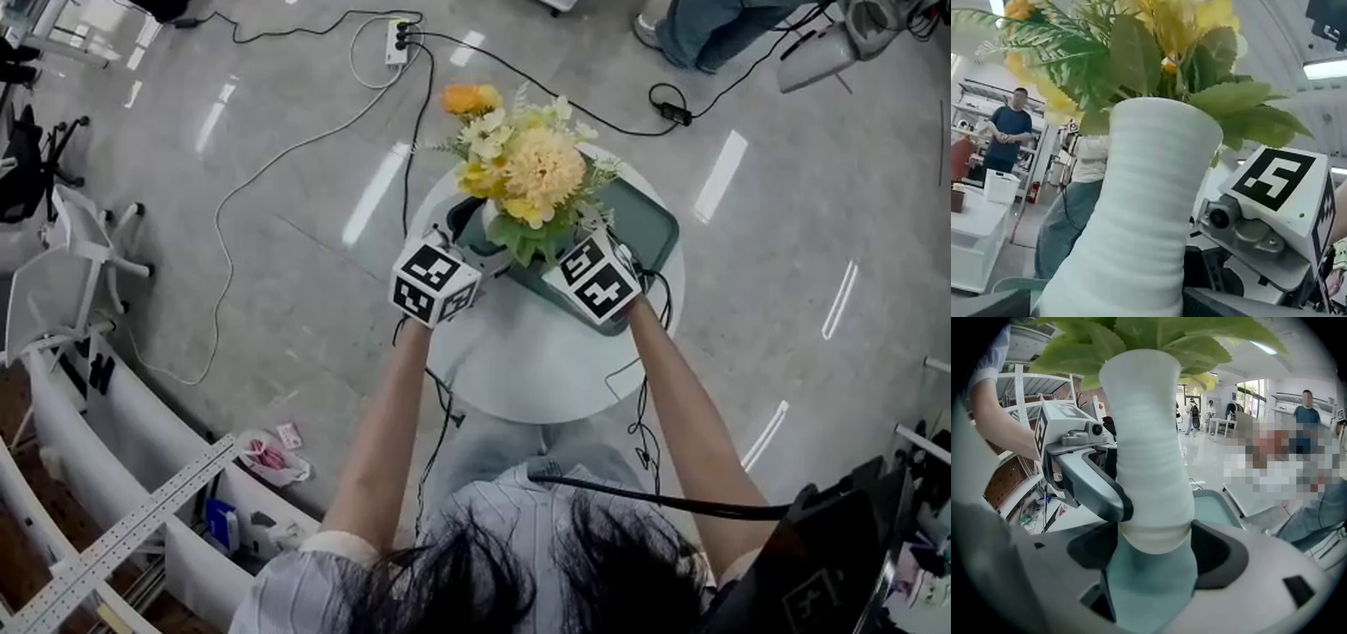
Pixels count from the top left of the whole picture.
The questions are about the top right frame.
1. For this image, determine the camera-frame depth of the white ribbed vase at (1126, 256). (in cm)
6.7 cm
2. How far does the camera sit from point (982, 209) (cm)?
78.9 cm
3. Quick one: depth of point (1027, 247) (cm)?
132.0 cm
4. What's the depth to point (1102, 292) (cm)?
5.8 cm
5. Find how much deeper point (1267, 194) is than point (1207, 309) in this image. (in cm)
7.5 cm
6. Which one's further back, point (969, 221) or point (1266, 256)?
point (969, 221)
